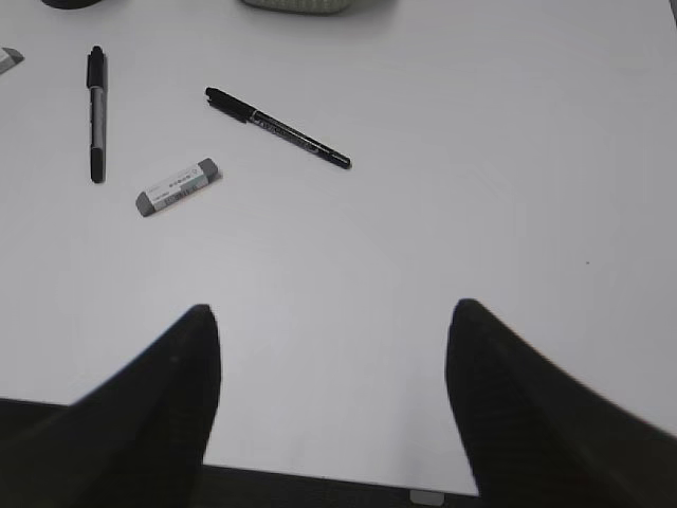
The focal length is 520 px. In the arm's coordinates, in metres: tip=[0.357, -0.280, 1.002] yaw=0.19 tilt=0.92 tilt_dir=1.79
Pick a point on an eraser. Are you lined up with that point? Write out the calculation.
Eraser: pixel (178, 186)
Where the gripper would land if it went straight down: (343, 449)
Offset right in the image ≈ -0.119 m
Offset up in the image ≈ 0.181 m
Image right, in the arm's axes = (cos(yaw), sin(yaw)) = (cos(0.19), sin(0.19)) = (0.982, 0.189)
Image up, in the arm's axes = (-sin(yaw), cos(yaw)) = (-0.189, 0.982)
Move = offset right × image right + offset up × image up = -0.119 × (0.982, 0.189) + 0.181 × (-0.189, 0.982) = (-0.151, 0.155) m
Goal = tip + move = (0.357, -0.280) + (-0.151, 0.155) = (0.206, -0.125) m
Length of the move = √((-0.151)² + 0.155²) = 0.216 m
Lined up (within 0.02 m)? 0.216 ≥ 0.02, so no
